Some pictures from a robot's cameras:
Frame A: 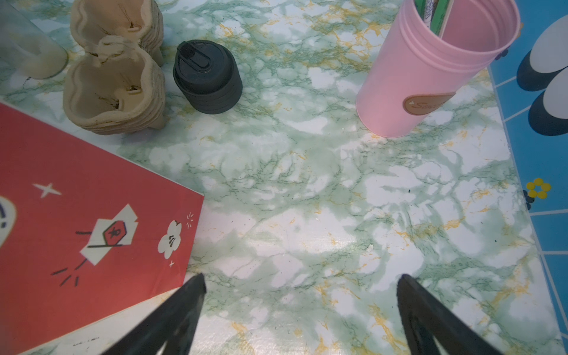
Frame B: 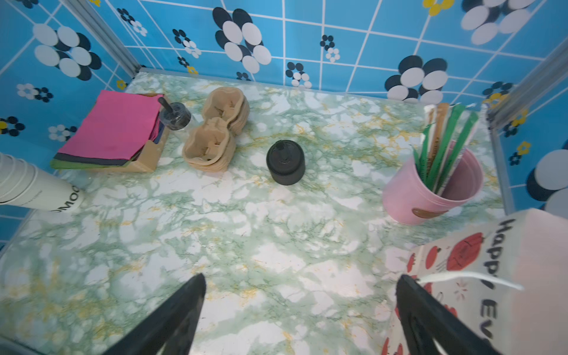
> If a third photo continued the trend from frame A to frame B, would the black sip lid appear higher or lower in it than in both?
lower
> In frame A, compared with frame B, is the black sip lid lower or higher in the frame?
higher
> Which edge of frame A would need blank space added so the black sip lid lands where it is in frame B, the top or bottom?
top
